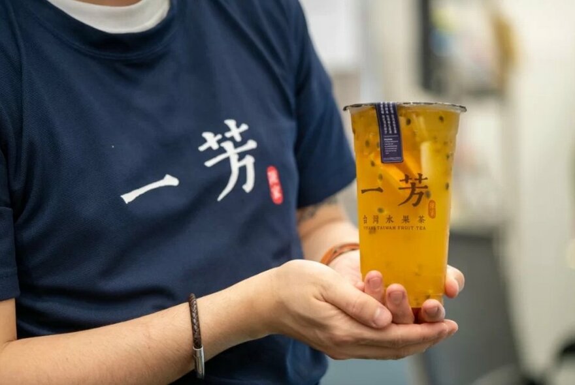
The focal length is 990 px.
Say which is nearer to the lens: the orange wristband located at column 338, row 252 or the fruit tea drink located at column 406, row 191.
The nearer one is the fruit tea drink.
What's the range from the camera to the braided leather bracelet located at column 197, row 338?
Roughly 81.4cm from the viewpoint.
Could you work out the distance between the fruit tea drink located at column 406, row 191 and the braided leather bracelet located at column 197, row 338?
About 21.3cm, straight-line.
